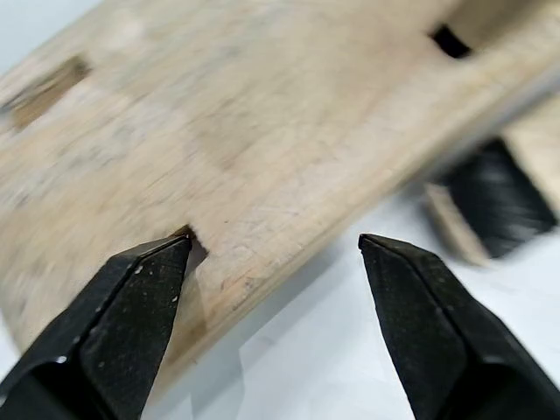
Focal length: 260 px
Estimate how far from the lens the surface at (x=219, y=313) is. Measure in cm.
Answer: Around 9.5 centimeters.
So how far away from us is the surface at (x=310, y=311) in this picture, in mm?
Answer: Around 126 millimeters.
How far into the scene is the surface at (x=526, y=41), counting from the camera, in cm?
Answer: Around 10.3 centimeters.
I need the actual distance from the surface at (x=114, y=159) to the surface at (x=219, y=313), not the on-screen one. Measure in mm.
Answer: Around 75 millimeters.
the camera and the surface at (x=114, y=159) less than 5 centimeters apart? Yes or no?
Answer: No.
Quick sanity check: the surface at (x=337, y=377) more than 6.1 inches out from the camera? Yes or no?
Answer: No.
